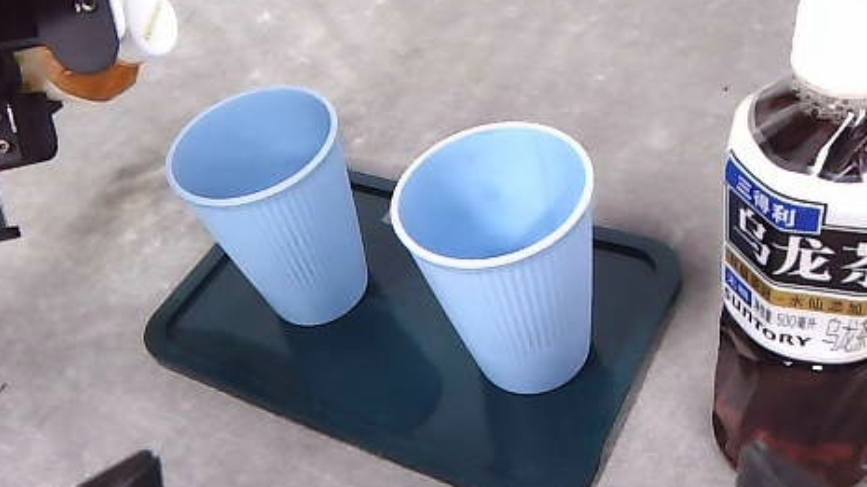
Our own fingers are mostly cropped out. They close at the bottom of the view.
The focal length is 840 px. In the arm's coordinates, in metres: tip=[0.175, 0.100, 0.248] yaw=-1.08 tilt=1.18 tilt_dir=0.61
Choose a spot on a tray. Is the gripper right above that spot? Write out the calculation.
Tray: pixel (396, 387)
Spot straight below the gripper: below the picture
Gap right in the picture ~ -0.083 m
Gap up in the picture ~ 0.190 m
Picture right, in the arm's axes = (cos(yaw), sin(yaw)) = (cos(-1.08), sin(-1.08)) = (0.471, -0.882)
Picture up, in the arm's axes = (-sin(yaw), cos(yaw)) = (0.882, 0.471)
Move = gap right * picture right + gap up * picture up = -0.083 * (0.471, -0.882) + 0.190 * (0.882, 0.471) = (0.128, 0.163) m
New position = tip + move = (0.175, 0.100) + (0.128, 0.163) = (0.303, 0.263) m
Length of the move = sqrt(0.128**2 + 0.163**2) = 0.207 m
Lined up (within 0.02 m)? 0.207 >= 0.02, so no
